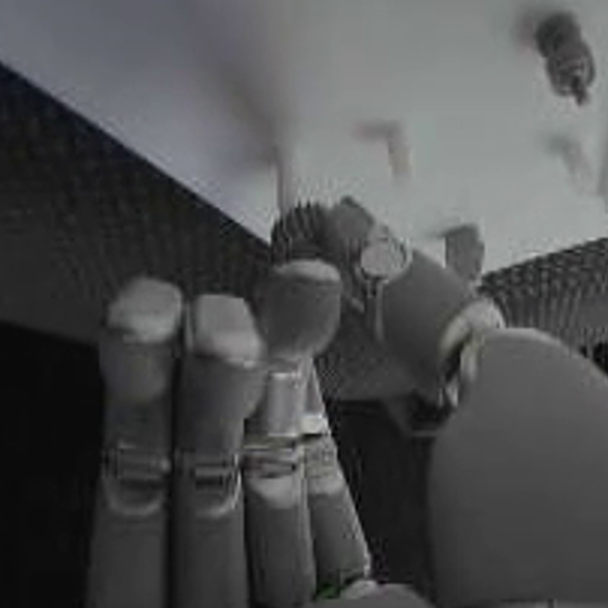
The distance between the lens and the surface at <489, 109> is 123mm.
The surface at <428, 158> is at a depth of 146mm.
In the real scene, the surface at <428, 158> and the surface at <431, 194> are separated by 24mm, point to point.
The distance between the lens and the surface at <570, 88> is 90mm.
